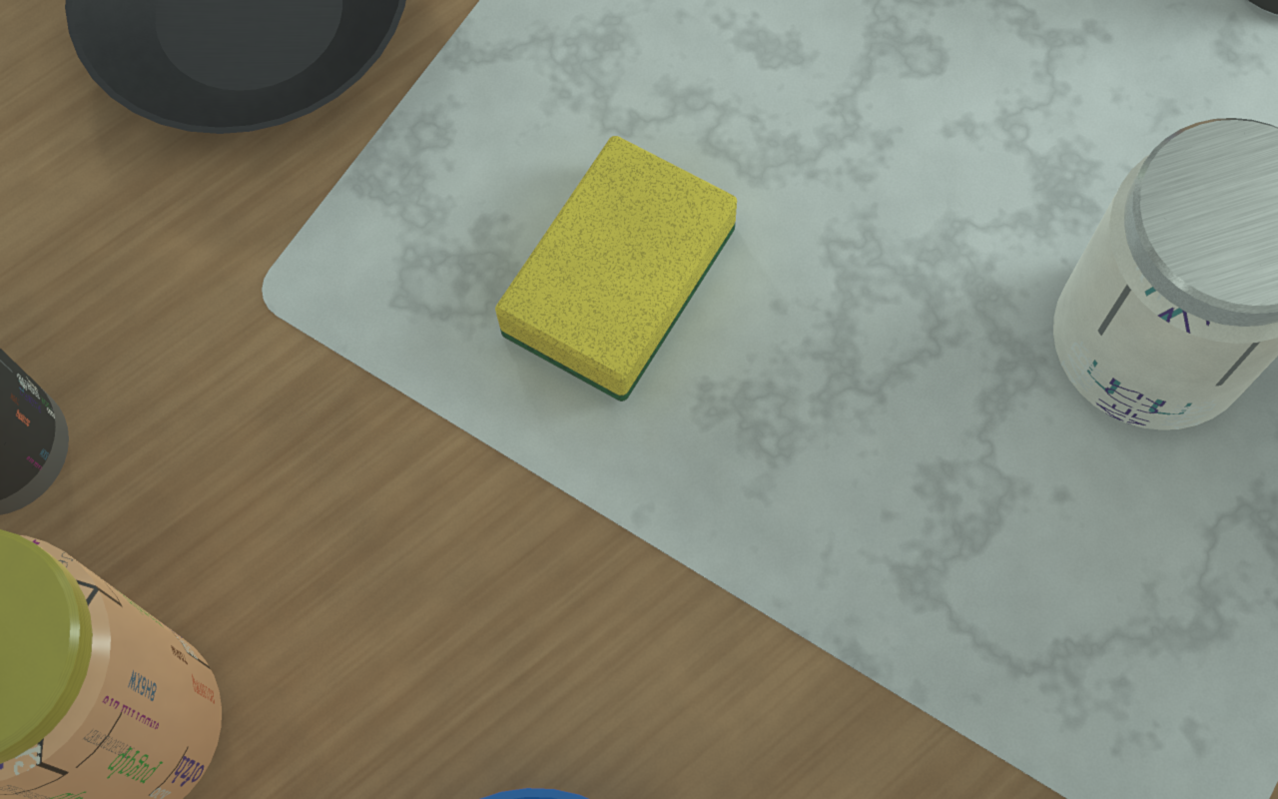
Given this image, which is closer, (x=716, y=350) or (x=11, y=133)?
(x=716, y=350)

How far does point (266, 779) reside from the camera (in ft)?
1.951

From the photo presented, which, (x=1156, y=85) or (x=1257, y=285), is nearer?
(x=1257, y=285)

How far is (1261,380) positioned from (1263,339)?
10.4 cm

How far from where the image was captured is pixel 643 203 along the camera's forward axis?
645mm

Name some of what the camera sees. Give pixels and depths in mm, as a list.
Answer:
- sponge [617, 267]: 635 mm

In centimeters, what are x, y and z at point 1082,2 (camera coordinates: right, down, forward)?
(19.5, -17.5, 70.5)

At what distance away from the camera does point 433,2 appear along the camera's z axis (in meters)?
0.712

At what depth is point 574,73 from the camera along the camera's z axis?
27.45 inches

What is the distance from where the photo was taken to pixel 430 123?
0.690 meters

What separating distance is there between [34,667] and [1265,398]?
0.466m

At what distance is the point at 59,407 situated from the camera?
2.122 ft

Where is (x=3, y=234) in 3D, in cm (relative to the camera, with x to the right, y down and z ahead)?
(-26.9, -7.0, 67.6)

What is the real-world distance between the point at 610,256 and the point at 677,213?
3.3 centimetres

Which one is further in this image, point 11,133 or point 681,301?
point 11,133

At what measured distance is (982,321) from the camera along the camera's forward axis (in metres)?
0.653

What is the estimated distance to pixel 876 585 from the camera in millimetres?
615

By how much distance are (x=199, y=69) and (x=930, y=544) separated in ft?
1.223
